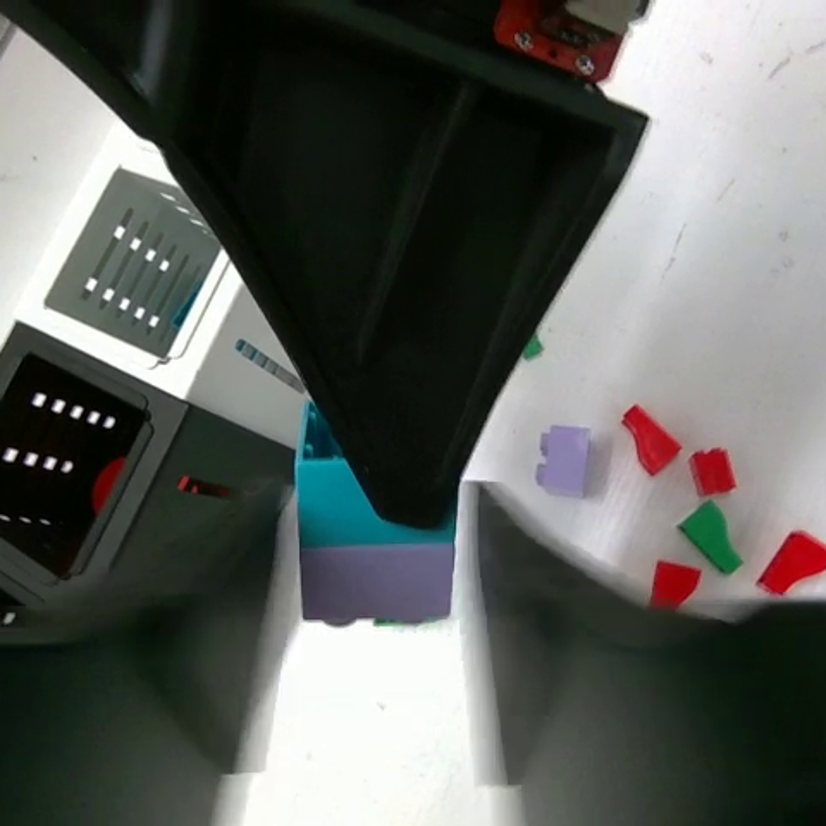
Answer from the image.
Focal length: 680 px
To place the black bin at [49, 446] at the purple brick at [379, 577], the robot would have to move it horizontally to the right in the image.
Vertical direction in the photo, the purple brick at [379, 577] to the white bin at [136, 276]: up.
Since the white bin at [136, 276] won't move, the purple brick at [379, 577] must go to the left in the image to meet it.
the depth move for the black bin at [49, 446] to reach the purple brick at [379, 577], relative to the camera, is closer
